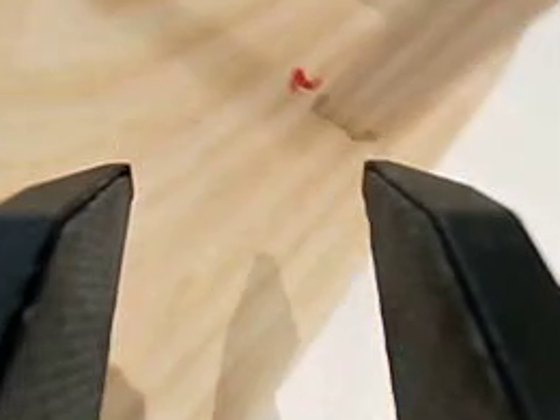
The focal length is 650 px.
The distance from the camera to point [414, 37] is 14.5 cm.
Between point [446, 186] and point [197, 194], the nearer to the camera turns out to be point [446, 186].
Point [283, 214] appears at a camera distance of 16.7 cm.
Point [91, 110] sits 16.5 cm from the camera.
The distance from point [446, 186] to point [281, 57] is 10.9 cm.
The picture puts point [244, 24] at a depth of 18.8 cm.
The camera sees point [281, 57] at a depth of 18.6 cm.
